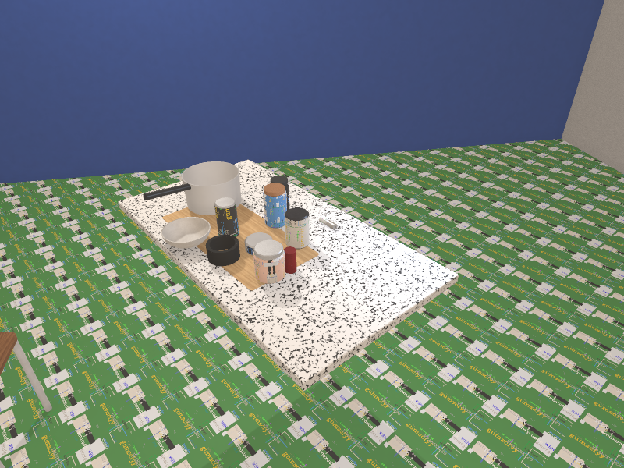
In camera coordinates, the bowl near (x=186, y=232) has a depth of 1.5 m.
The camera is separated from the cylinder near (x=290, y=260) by 1.3 m.
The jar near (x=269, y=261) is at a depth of 1.2 m.
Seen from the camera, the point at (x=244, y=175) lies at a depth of 1.8 m.
